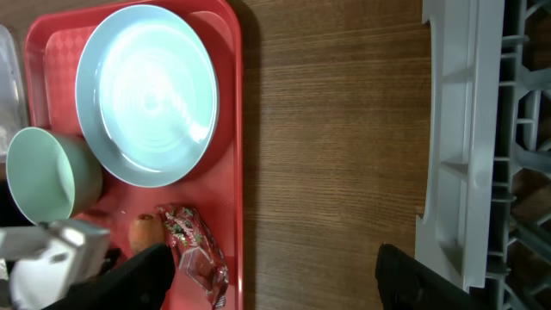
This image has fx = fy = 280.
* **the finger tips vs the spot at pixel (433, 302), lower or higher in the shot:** higher
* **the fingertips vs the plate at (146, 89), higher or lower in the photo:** lower
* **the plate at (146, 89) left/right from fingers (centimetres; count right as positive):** -14.0
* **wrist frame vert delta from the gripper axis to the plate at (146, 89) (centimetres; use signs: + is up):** 1.0
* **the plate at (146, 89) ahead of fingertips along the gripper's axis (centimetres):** 23.4
